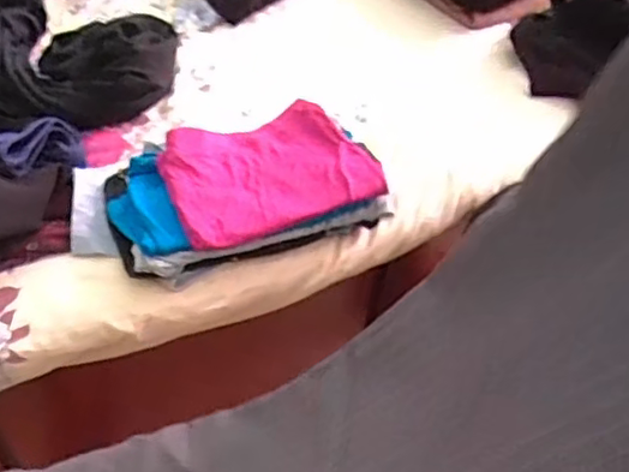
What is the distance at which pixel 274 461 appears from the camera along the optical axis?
1.306ft

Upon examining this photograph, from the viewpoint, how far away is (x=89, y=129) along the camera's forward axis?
0.809m

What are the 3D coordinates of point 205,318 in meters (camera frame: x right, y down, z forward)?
(-0.101, 0.077, 0.650)

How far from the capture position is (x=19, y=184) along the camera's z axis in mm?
652

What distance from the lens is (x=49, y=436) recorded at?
0.853 meters

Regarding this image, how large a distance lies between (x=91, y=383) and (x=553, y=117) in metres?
0.618

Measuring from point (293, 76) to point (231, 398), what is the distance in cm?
41.1

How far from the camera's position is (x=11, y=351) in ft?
1.909

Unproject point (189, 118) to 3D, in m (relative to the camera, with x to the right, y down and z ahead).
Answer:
(-0.147, -0.132, 0.837)

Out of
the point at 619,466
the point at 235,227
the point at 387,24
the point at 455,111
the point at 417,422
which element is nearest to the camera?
the point at 619,466

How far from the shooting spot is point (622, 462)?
0.686ft

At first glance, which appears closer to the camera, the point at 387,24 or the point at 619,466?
the point at 619,466

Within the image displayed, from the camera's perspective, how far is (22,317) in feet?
1.959

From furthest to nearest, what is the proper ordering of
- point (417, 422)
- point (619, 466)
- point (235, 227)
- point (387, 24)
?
point (387, 24)
point (235, 227)
point (417, 422)
point (619, 466)

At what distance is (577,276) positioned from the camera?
0.277m

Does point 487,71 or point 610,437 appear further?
point 487,71

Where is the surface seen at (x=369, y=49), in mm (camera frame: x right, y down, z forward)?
(60, -219, 913)

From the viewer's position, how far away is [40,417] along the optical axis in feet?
2.784

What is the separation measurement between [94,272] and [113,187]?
0.099m

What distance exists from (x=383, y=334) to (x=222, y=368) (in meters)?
0.562

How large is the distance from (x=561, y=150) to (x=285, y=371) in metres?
0.679

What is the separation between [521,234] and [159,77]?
1.898 ft

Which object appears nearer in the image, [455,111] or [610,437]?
[610,437]
